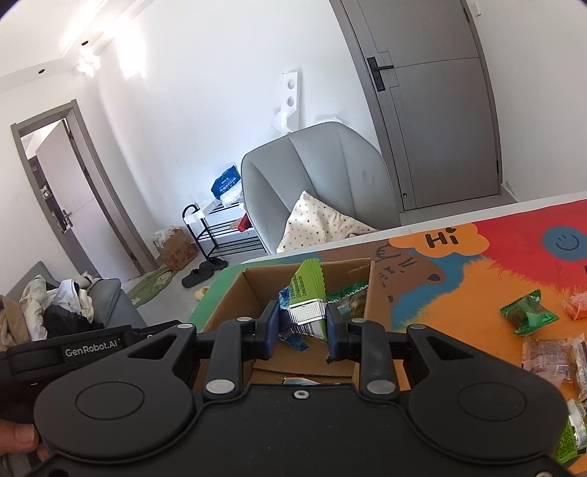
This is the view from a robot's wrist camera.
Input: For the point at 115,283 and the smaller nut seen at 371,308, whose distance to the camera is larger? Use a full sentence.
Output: This photo doesn't show any smaller nut.
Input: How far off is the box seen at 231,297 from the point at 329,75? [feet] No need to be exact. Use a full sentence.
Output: distance from the point at 329,75 to the box seen at 231,297 is roughly 5 feet
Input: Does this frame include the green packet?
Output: Yes
